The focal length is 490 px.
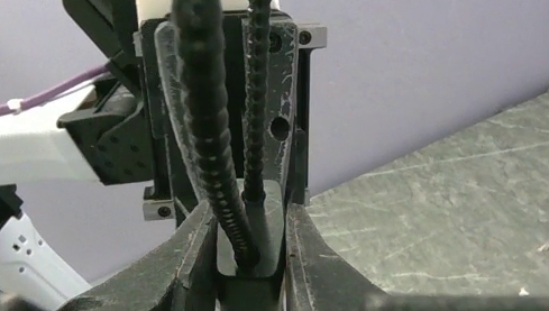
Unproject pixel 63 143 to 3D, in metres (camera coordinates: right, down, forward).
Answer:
(-0.144, -0.008, 0.330)

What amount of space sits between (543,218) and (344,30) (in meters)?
0.38

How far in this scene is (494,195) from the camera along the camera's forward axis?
27.54 inches

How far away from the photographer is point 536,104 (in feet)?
2.65

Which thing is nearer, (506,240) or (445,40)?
(506,240)

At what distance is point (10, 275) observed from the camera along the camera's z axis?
0.47 metres

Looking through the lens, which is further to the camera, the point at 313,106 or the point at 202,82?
the point at 313,106

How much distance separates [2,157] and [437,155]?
25.77 inches

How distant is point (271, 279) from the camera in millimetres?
124

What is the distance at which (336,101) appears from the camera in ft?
2.63

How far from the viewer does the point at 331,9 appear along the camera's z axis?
718 millimetres

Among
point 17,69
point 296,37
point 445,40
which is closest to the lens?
point 296,37

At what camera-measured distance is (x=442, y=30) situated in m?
0.77

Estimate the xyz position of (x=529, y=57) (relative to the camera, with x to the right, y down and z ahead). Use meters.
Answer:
(0.431, -0.165, 0.820)

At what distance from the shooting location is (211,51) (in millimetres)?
66

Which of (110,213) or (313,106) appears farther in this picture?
(110,213)

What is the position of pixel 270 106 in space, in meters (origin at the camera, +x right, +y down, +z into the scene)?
(-0.002, -0.019, 0.187)

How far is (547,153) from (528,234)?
159 mm

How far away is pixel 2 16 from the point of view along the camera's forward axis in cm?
67.9

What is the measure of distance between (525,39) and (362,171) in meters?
0.35

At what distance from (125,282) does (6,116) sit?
33.0 centimetres

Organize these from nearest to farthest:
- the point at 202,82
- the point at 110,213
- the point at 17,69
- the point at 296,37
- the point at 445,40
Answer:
the point at 202,82 → the point at 296,37 → the point at 17,69 → the point at 445,40 → the point at 110,213

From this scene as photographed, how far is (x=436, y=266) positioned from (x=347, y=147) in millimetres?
273
